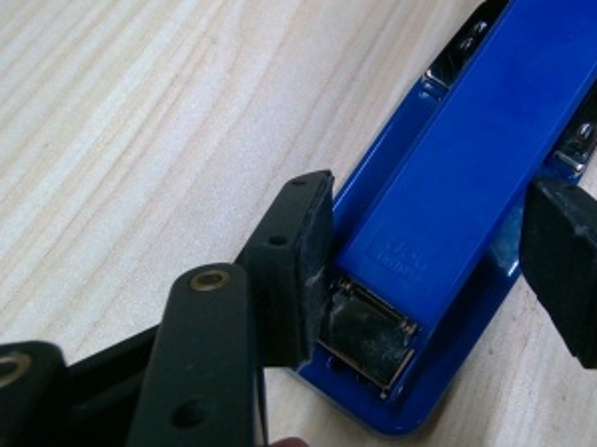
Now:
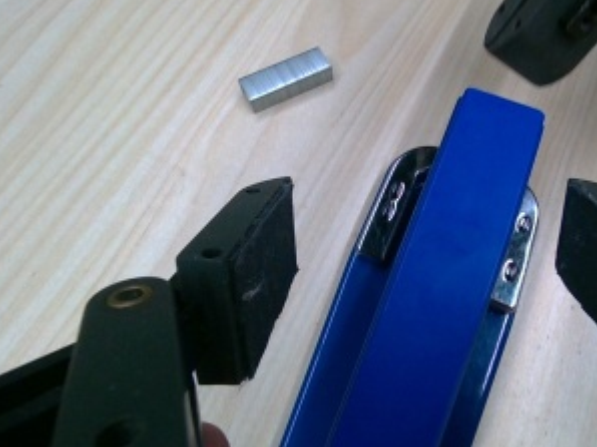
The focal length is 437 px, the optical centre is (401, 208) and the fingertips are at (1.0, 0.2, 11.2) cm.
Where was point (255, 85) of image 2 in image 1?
out of view
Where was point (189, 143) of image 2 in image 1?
[218, 10]
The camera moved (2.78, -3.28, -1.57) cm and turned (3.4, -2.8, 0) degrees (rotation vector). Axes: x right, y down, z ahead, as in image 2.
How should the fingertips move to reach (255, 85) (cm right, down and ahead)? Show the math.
Same point in image 1: out of view, so can't triangulate
Depth ≈ 17.1 cm
Right of the camera = (x − centre x) × depth / focal length = (255 − 401) × 17.1 / 437 = -5.7 cm
Down from the camera = (y − centre y) × depth / focal length = (85 − 208) × 17.1 / 437 = -4.8 cm
From the fingertips = (right, down, depth) − fingertips = (-5.7, -4.8, 17.1) − (1.0, 0.2, 11.2) = (-6.7, -5.0, 5.9) cm
If I closed now, would that point be between the fingertips? no
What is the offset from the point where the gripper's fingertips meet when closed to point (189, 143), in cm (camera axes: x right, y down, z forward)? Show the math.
Same point in image 1: (218, 10)
Lens distortion: small
Corrected for the turn = (218, 10) rotated by (-3.4, 2.8, 0) degrees = (247, 44)
Parallax in y = 44 − 143 = -99 px
Pixels from centre = 44 − 208 = -164 px
Depth = (focal length × move down − pixels from centre × move ahead) / parallax = (437 × (-3.28) − (-164) × (-1.57)) / (-99) = (-1433.36 − 257.48) / (-99) = -1690.84 / (-99) = 17.1 cm
Right of the camera = (x − centre x) × depth / focal length = (189 − 401) × 17.1 / 437 = -8.3 cm
Down from the camera = (y − centre y) × depth / focal length = (143 − 208) × 17.1 / 437 = -2.5 cm
From the fingertips = (right, down, depth) − fingertips = (-8.3, -2.5, 17.1) − (1.0, 0.2, 11.2) = (-9.3, -2.7, 5.9) cm
If I closed now, would that point be between the fingertips? no
